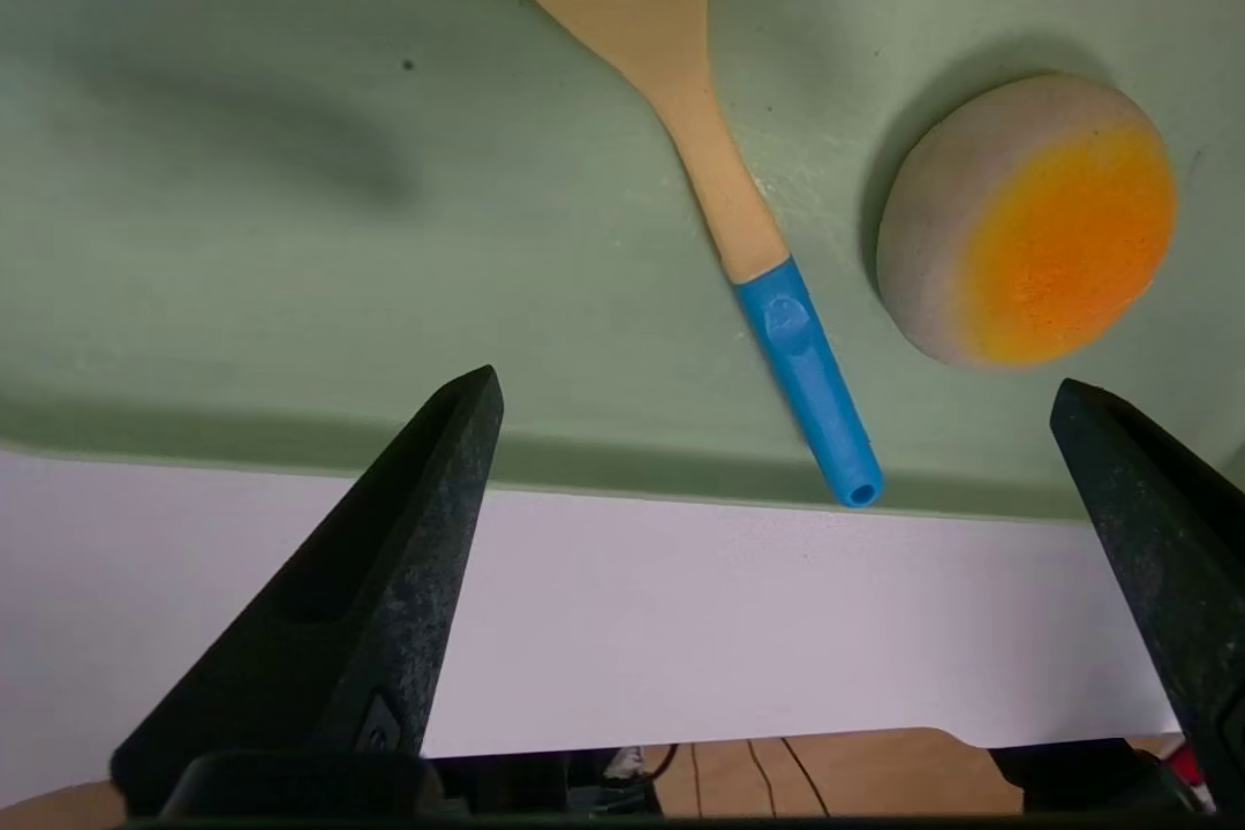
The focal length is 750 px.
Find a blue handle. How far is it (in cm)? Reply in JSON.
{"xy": [771, 295], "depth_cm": 16.2}
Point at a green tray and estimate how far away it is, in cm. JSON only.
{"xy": [336, 200], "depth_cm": 14.1}
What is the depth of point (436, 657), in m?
0.094
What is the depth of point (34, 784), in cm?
21.6
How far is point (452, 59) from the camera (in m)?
0.132
